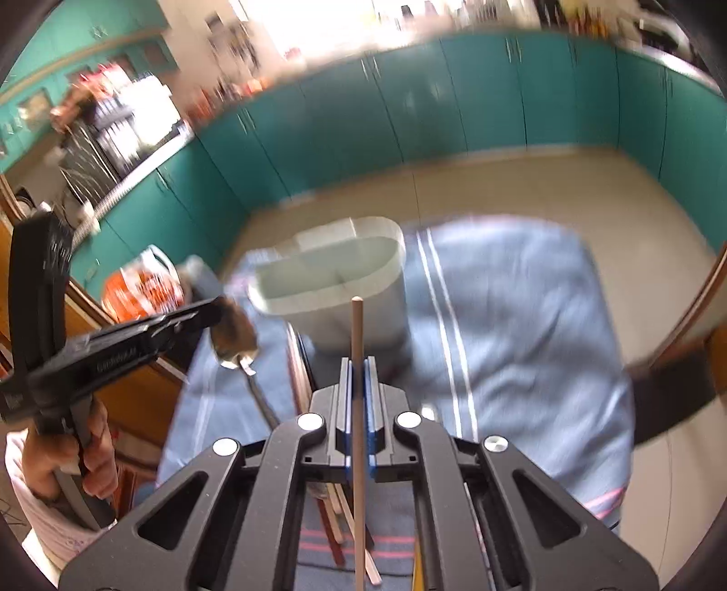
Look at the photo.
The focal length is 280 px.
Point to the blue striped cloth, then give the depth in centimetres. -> (523, 318), 23.7 cm
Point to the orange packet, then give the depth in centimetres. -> (140, 291), 70.7 cm
